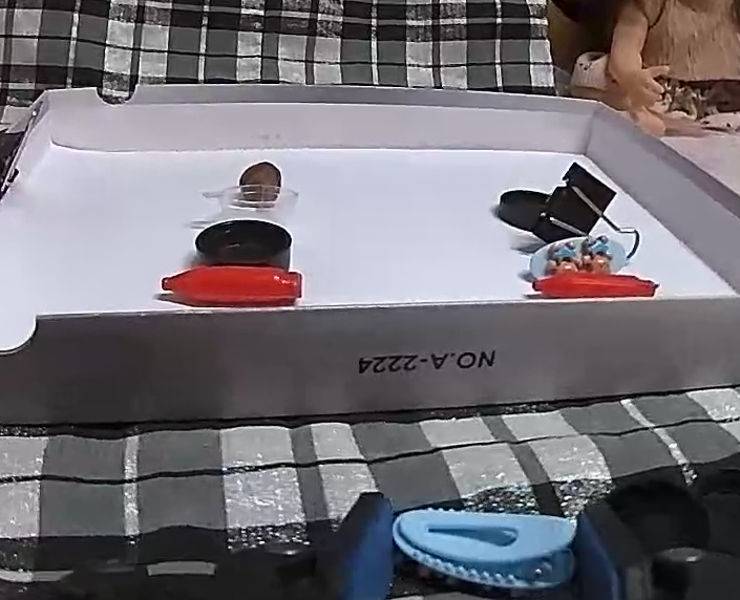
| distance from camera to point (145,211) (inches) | 12.4 |
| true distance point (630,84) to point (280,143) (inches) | 9.5 |
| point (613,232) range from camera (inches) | 13.2 |
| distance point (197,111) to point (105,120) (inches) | 1.9 |
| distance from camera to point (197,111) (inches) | 15.1 |
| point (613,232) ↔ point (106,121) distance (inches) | 10.0 |
